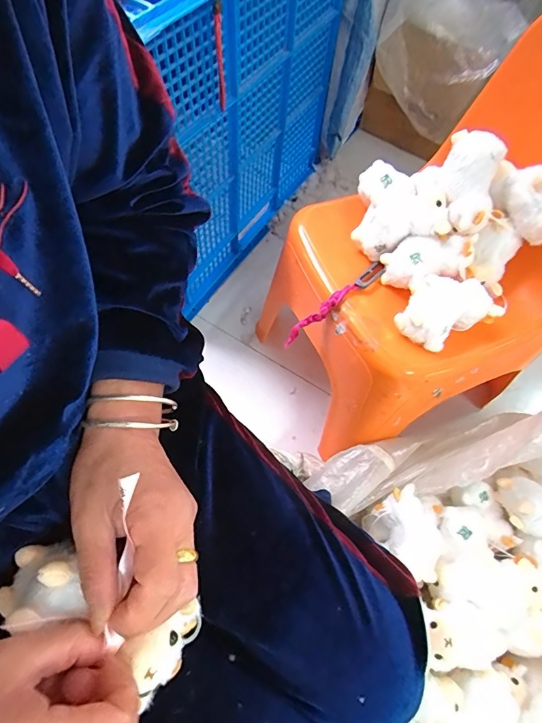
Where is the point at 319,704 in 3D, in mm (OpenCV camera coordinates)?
(32, 224, 266)

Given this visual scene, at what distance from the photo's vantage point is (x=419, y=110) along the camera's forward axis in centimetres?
98.3

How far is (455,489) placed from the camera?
2.077 ft

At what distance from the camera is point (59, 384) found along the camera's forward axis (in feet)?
0.88

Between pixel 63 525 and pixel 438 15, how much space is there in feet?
3.79

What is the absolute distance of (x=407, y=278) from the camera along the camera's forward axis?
536 mm

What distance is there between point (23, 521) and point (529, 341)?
0.60 m

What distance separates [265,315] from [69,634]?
0.65 meters

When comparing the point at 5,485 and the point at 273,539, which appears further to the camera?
the point at 273,539

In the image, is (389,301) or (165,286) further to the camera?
(389,301)

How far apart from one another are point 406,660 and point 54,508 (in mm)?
265

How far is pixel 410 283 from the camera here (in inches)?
21.01

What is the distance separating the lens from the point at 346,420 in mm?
625

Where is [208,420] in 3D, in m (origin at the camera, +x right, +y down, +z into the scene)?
(-0.054, 0.050, 0.348)

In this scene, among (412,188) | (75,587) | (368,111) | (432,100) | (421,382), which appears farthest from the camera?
(368,111)

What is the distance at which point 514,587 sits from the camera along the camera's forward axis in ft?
1.76

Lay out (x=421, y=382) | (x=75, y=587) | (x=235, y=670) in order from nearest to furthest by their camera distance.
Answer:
1. (x=75, y=587)
2. (x=235, y=670)
3. (x=421, y=382)

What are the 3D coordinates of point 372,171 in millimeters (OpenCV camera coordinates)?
(147, -276, 592)

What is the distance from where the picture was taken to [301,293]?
0.60 m

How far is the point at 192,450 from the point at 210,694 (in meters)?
0.16

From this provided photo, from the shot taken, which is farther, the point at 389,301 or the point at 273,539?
the point at 389,301

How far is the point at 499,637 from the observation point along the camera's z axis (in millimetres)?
527

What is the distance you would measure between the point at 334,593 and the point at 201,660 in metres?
0.10
